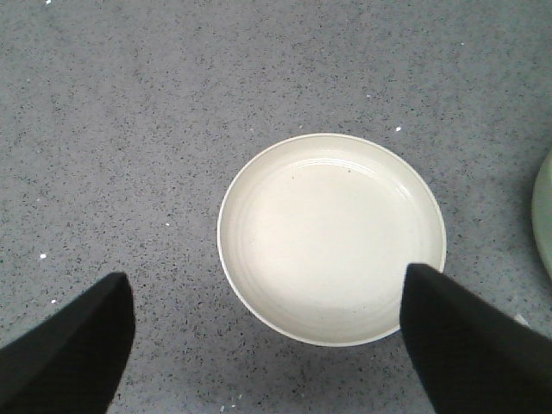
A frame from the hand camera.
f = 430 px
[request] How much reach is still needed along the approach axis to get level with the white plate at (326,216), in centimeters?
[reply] 25.2
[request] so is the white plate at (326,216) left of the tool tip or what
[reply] No
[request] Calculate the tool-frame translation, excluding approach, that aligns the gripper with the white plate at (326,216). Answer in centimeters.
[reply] 6.0 to the right, 9.5 down
